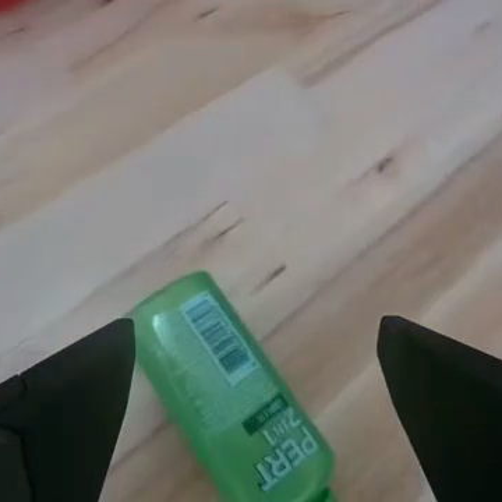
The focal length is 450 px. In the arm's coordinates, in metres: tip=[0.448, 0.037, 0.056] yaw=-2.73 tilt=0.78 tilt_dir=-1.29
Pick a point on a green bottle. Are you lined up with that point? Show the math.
Green bottle: pixel (261, 446)
Where the gripper would land if it went straight down: (238, 365)
Gap right in the picture ≈ 0.007 m
Gap up in the picture ≈ -0.024 m
Picture right, in the arm's axes = (cos(yaw), sin(yaw)) = (cos(-2.73), sin(-2.73)) = (-0.916, -0.400)
Picture up, in the arm's axes = (-sin(yaw), cos(yaw)) = (0.400, -0.916)
Move = gap right × picture right + gap up × picture up = 0.007 × (-0.916, -0.400) + (-0.024) × (0.400, -0.916) = (-0.016, 0.019) m
New position = tip + move = (0.448, 0.037) + (-0.016, 0.019) = (0.432, 0.056) m
Distance to move = √((-0.016)² + 0.019²) = 0.025 m
Lined up (within 0.02 m)? 0.025 ≥ 0.02, so no
